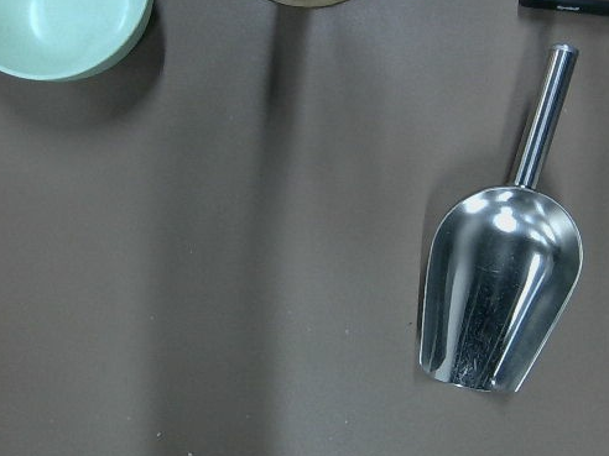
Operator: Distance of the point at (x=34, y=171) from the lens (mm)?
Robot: Somewhere near 422 millimetres.
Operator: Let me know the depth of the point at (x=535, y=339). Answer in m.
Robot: Somewhere near 0.379 metres.
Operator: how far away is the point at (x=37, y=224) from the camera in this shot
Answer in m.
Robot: Somewhere near 0.422 metres.
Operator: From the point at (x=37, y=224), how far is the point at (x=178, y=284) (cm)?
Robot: Approximately 11.2 centimetres.
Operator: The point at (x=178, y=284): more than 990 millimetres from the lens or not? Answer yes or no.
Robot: no
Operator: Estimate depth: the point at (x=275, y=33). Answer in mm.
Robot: That's 414 millimetres.
